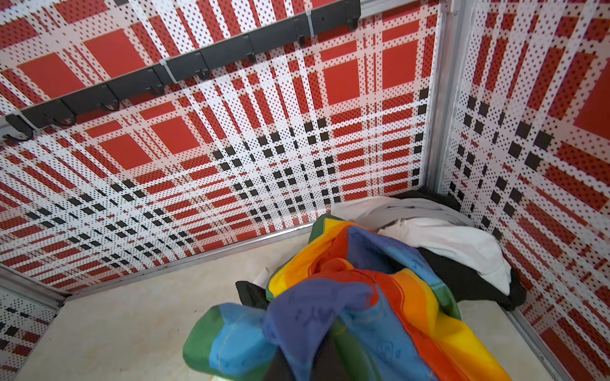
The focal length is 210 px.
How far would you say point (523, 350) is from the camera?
0.342 meters

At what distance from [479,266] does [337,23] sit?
18.35 inches

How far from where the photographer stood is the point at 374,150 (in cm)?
54.3

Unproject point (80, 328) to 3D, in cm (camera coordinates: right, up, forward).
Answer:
(-62.3, -36.3, 58.3)

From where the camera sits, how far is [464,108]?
427mm

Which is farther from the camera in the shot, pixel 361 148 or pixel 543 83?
pixel 361 148

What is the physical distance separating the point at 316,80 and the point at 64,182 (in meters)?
0.601

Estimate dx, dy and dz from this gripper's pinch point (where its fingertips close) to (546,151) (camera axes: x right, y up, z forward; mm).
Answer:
(330, 96, 202)

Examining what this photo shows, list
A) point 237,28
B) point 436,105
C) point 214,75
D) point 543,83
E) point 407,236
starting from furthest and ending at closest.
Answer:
point 436,105
point 407,236
point 214,75
point 237,28
point 543,83

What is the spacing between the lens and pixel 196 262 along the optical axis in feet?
2.113

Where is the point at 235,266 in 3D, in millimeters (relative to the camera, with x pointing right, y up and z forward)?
(-206, -210, 598)

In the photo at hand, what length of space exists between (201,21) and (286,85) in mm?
162

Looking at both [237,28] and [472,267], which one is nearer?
[237,28]

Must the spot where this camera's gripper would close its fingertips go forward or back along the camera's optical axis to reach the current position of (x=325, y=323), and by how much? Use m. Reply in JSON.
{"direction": "back", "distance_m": 0.020}

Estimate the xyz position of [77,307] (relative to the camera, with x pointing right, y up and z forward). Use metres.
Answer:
(-0.690, -0.338, 0.638)

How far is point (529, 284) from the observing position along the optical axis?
38.2cm

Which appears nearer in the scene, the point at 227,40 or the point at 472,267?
the point at 227,40

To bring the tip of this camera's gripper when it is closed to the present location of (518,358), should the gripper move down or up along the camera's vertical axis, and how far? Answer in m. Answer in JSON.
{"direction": "down", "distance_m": 0.205}

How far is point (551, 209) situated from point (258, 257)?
23.33 inches

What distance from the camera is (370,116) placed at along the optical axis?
0.482 metres

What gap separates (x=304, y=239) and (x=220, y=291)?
0.250 m

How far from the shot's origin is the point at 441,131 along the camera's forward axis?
480 mm

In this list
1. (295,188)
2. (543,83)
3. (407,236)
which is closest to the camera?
(543,83)

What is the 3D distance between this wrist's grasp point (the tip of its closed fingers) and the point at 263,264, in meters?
0.521

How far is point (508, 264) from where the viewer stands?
0.409 m

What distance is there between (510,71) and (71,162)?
0.824 m

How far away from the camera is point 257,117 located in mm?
455
